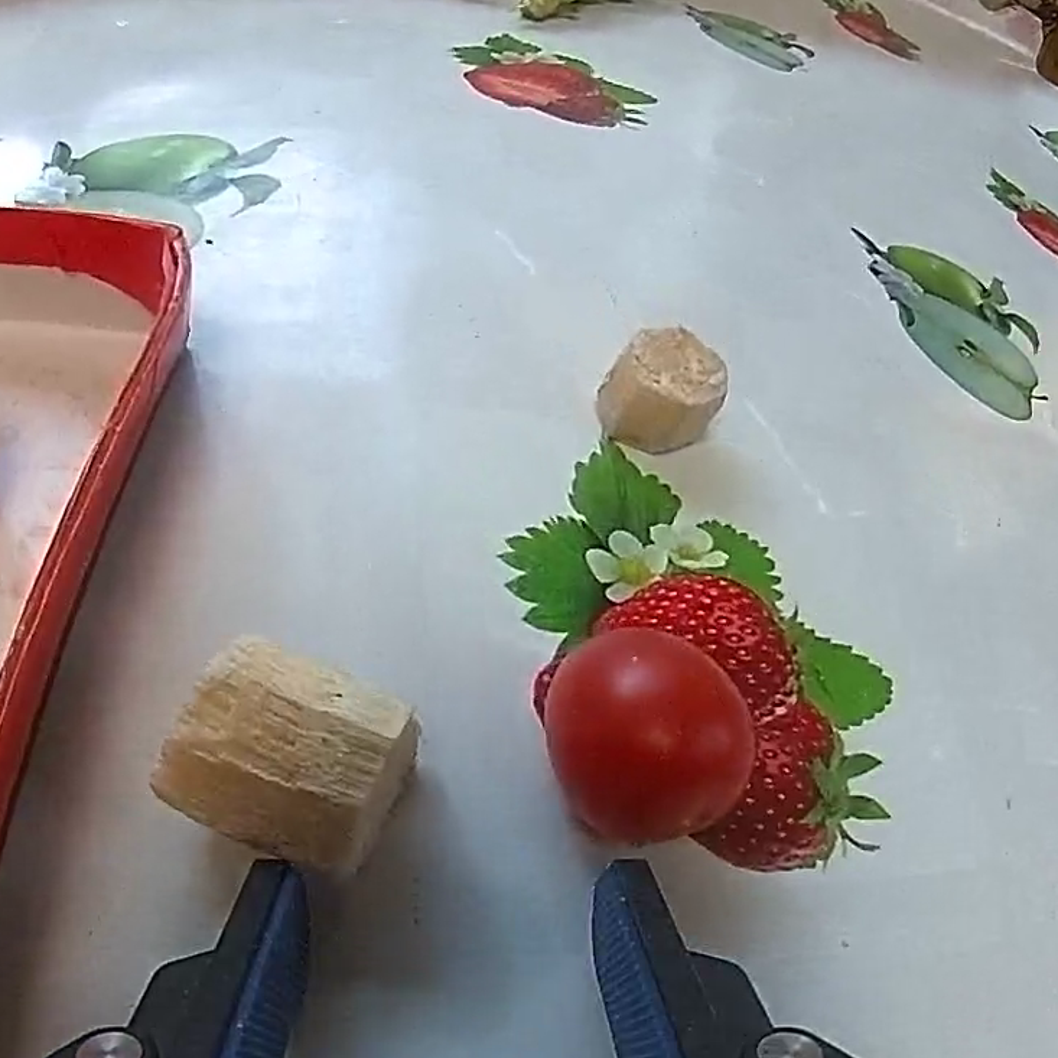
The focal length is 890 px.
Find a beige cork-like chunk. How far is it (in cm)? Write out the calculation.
Position in the image: (287, 757)
Endpoints: (242, 847), (333, 666)
Size in the image = √((333 - 242)² + (847 - 666)²) = 203 px
Real size ≈ 2.7 cm
Depth = focal length · real size / size in the image = 890 · 2.7 / 203 = 11.8 cm
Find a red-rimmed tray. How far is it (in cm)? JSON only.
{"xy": [32, 230], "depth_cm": 16.0}
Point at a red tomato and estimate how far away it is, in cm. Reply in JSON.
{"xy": [648, 738], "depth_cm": 12.3}
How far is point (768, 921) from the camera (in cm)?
13.6
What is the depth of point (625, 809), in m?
0.126
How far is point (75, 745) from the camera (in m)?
0.135
